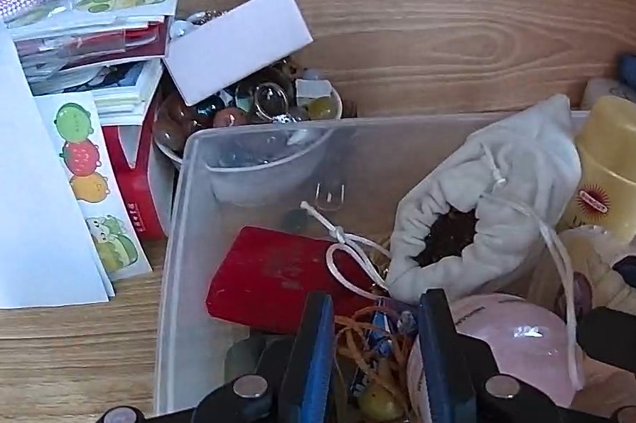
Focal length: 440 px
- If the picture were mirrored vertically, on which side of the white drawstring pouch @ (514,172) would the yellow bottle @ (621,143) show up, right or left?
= right
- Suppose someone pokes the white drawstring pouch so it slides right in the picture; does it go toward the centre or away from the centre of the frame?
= away from the centre
